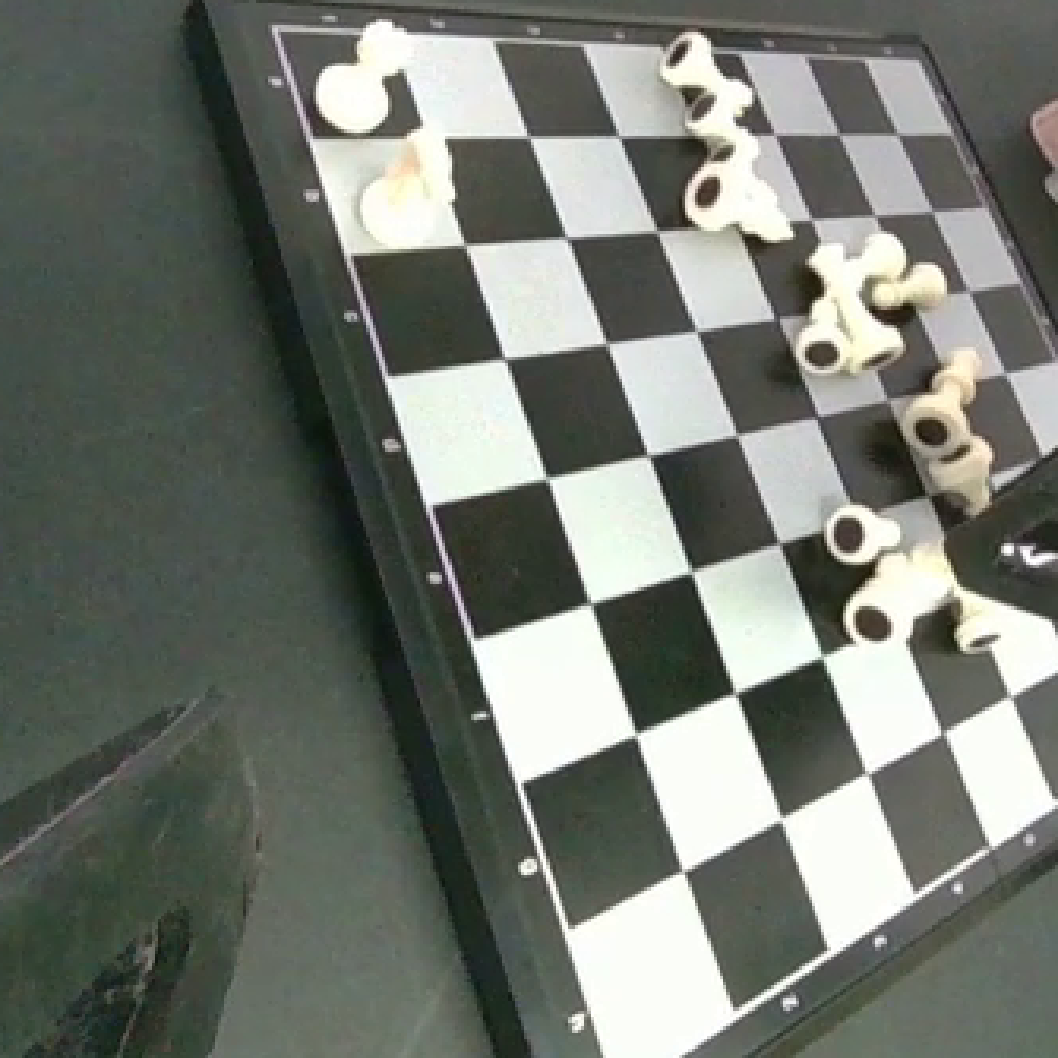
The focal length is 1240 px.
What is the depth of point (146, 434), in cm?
26.2
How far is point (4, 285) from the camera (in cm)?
25.7
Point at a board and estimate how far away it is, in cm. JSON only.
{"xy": [705, 816], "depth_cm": 28.6}
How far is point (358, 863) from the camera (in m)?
0.252
